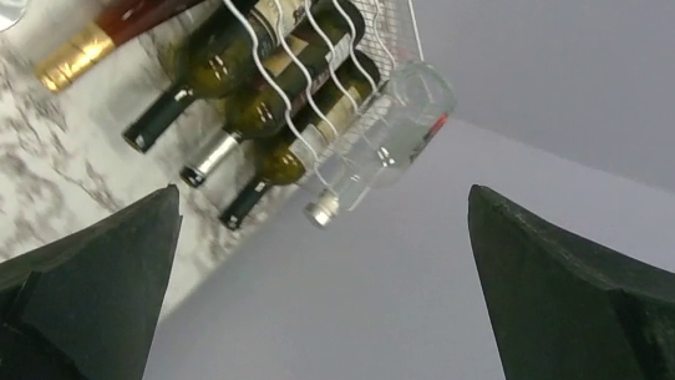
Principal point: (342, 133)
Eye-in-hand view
[request] in camera coordinates (x right, y down, z forward), what is the position of the dark green bottle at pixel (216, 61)? use centimetres.
[reply] [-12.4, -7.0, 47.9]
[request] What is the position of the marble in centimetres, measured from the camera along the axes x right, y down, z forward?
[reply] [-28.0, 3.0, 44.4]
